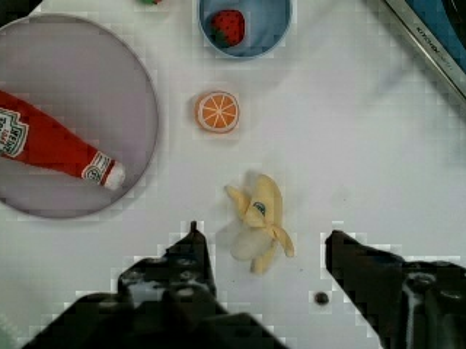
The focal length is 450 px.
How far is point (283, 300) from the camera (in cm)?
55.3
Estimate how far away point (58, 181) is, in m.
0.556
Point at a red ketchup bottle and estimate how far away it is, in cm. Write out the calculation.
Location: (29, 143)
Opposite edges: (19, 161), (39, 109)
Span in the image = √((39 - 19)² + (161 - 109)²) = 56 px
Physical span ≈ 6.3 cm
Depth = focal length × physical span / span in the image = 450 × 6.3 / 56 = 50.6 cm
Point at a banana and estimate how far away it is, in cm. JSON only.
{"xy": [259, 217], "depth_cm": 54.4}
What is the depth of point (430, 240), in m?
0.553
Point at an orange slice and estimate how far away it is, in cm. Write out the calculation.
Location: (217, 111)
Opposite edges: (195, 111), (238, 111)
Span in the image = 238 - 195 = 43 px
Physical span ≈ 5.3 cm
Depth = focal length × physical span / span in the image = 450 × 5.3 / 43 = 55.5 cm
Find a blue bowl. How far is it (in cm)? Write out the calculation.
Location: (245, 25)
Opposite edges: (201, 29), (286, 29)
Span in the image = 286 - 201 = 85 px
Physical span ≈ 10.3 cm
Depth = focal length × physical span / span in the image = 450 × 10.3 / 85 = 54.5 cm
